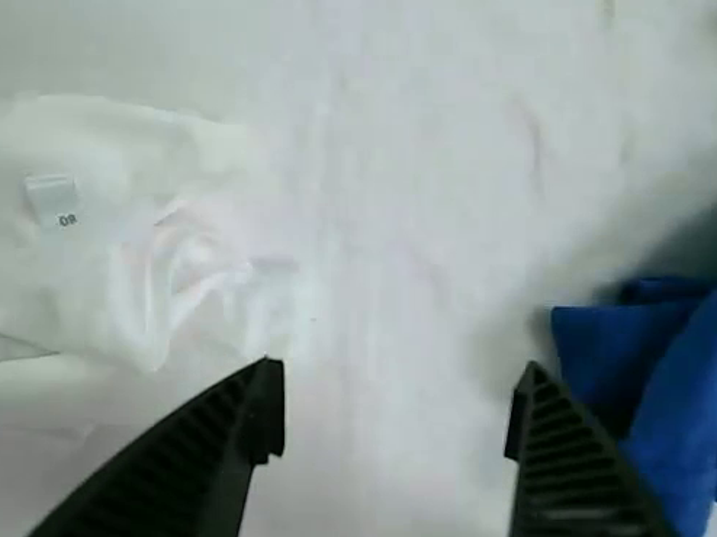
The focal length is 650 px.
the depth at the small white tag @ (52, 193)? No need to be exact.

Roughly 7 in.

